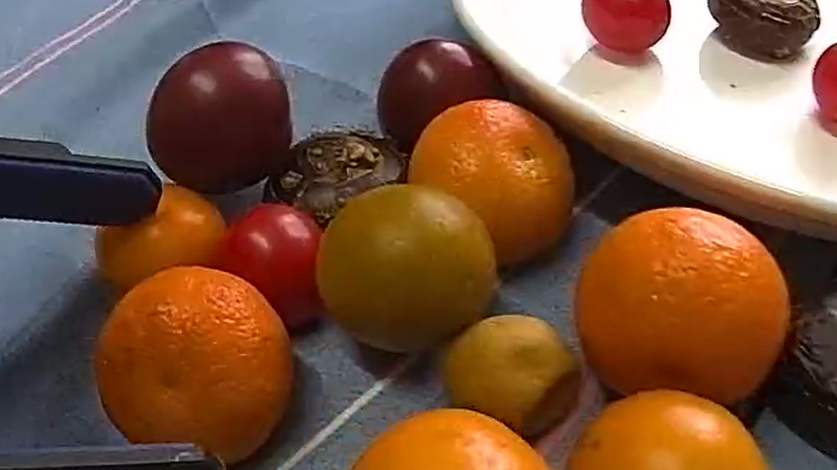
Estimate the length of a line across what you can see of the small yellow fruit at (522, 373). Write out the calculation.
Real span ≈ 2.8 cm
Edges: (453, 342), (576, 398)
Span in pixels = √((576 - 453)² + (398 - 342)²) = 135 px
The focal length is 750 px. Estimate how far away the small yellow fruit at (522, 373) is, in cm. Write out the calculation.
Depth = focal length · real span / span in pixels = 750 · 2.8 / 135 = 15.6 cm
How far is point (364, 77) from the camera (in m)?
0.250
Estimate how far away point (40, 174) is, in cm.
14.6
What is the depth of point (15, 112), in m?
0.270
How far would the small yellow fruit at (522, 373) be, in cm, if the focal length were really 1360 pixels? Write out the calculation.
Depth = focal length · real span / span in pixels = 1360 · 2.8 / 135 = 28.2 cm
